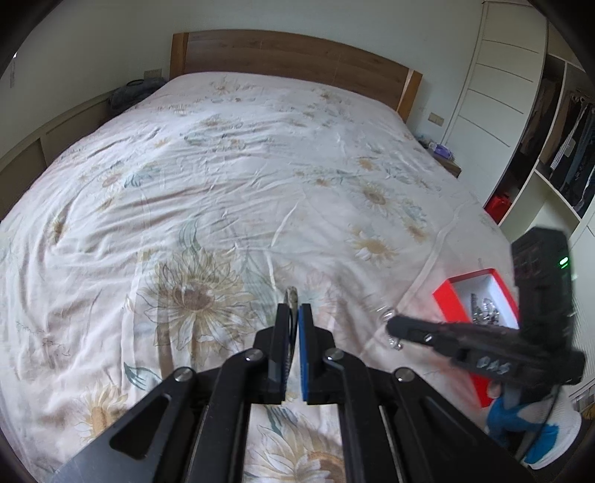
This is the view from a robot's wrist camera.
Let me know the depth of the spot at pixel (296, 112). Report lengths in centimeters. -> 84.9
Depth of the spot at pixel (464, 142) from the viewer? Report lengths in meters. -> 1.367
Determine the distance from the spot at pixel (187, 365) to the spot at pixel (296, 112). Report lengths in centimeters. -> 97.5
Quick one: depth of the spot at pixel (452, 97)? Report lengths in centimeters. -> 130.0
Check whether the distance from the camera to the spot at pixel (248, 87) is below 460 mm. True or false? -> false
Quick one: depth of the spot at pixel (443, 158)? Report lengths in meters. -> 1.445
